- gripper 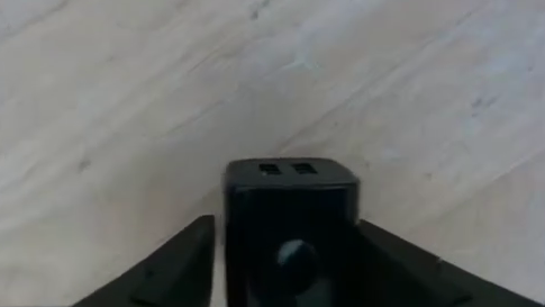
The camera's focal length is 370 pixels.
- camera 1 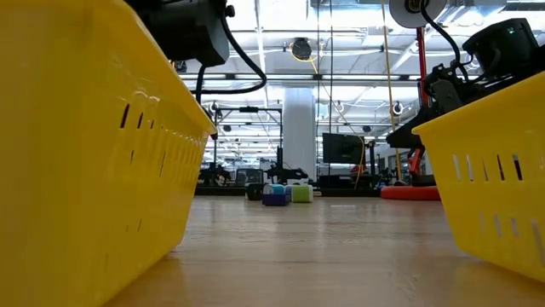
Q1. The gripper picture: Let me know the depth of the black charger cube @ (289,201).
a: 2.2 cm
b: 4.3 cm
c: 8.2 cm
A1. c

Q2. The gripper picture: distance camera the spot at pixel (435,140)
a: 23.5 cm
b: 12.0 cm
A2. b

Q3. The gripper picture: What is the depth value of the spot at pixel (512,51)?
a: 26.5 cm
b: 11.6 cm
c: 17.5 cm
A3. b

